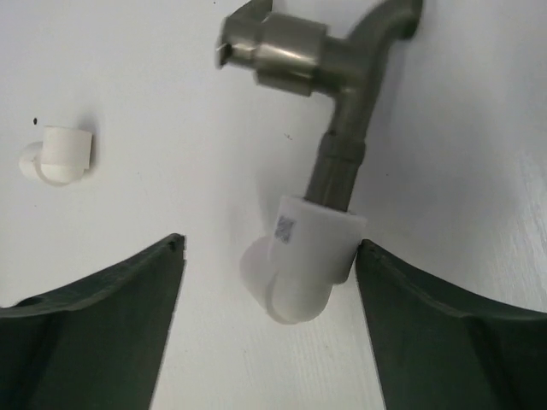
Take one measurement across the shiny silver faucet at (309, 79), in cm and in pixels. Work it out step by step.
True span ≈ 6.7 cm
Endpoints: (218, 44), (374, 104)
Span in pixels = √((374 - 218)² + (104 - 44)²) = 167 px
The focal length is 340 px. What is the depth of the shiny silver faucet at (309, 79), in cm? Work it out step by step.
Depth = focal length · true span / span in pixels = 340 · 6.7 / 167 = 13.6 cm
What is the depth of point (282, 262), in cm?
13.9
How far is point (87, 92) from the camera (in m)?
0.286
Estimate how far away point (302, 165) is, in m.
0.181
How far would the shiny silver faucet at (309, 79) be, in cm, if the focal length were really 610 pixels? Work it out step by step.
Depth = focal length · true span / span in pixels = 610 · 6.7 / 167 = 24.5 cm
